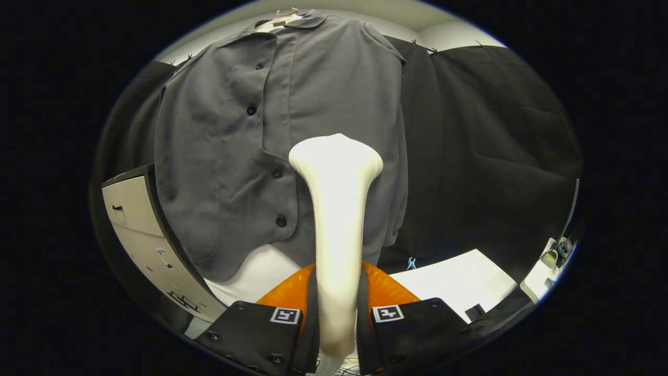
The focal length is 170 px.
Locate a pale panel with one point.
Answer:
(141,226)

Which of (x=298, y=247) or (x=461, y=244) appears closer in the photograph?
(x=298, y=247)

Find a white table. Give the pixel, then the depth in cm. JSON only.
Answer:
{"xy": [459, 282], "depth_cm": 36.7}

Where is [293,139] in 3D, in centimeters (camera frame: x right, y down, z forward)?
(-6.1, -8.6, 21.4)

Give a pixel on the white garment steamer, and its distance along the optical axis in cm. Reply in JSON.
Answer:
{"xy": [336, 209], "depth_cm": 13.5}

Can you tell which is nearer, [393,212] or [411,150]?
[393,212]

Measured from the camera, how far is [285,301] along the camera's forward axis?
7.9 centimetres

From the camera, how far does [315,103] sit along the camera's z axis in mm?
206

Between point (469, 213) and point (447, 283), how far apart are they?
2.199 feet

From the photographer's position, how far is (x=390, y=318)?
5.7 centimetres

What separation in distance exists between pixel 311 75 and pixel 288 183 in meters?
0.189

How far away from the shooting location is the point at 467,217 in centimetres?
82.9

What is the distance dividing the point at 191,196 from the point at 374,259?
0.324 m

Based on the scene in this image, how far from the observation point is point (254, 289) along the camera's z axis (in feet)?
0.786

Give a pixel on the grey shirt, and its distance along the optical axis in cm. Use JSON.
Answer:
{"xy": [235, 156], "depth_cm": 20.6}

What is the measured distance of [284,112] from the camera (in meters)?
0.202

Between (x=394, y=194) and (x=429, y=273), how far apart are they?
1.286ft

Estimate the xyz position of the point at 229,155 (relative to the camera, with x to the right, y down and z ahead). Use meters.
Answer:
(-0.156, -0.064, 0.205)

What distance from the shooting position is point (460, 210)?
2.845ft

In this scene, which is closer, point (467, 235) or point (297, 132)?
point (297, 132)

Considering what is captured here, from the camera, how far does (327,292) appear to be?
102 mm
